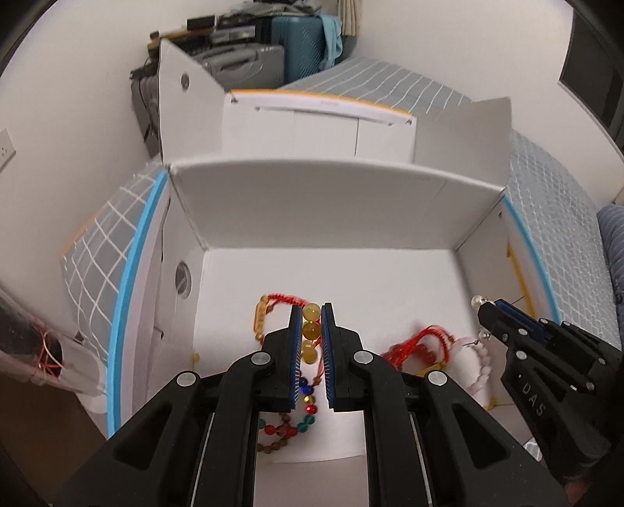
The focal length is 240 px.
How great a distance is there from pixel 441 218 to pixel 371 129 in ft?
0.738

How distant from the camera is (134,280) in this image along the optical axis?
0.111m

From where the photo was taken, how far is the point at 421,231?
0.250 meters

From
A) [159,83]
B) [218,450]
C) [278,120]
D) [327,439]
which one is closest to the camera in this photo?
[218,450]

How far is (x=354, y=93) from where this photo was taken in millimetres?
615

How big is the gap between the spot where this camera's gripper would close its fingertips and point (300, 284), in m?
0.113

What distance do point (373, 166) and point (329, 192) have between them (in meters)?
0.043

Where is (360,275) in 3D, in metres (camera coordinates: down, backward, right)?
(0.021, -0.255, 0.054)

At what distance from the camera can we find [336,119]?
0.350 m

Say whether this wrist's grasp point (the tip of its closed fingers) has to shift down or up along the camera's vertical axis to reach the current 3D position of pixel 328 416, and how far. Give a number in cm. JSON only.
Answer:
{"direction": "down", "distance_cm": 10.6}

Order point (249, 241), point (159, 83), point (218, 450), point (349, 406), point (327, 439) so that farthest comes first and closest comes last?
point (249, 241)
point (327, 439)
point (159, 83)
point (349, 406)
point (218, 450)

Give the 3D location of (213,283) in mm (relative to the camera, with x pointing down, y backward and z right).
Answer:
(28, -231, -100)

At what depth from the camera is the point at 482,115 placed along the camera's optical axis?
207 millimetres

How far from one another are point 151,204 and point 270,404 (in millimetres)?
141

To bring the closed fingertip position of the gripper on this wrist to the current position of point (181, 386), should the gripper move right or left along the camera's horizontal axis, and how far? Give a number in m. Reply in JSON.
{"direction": "left", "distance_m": 0.037}

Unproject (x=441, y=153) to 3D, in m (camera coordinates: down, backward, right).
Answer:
(-0.158, -0.308, 0.203)

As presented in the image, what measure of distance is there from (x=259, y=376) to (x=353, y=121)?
40.1 centimetres

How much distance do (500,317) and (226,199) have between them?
228 millimetres

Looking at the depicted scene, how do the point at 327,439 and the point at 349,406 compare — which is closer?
the point at 349,406

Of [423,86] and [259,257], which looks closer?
[259,257]

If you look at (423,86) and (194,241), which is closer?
(194,241)

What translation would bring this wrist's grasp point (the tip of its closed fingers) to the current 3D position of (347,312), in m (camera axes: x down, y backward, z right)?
(0.021, -0.101, 0.037)

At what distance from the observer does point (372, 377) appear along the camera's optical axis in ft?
0.206

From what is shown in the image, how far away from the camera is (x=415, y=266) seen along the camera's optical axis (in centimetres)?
26.9

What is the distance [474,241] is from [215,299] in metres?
0.307

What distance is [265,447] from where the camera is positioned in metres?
0.155

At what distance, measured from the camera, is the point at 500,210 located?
20.0cm
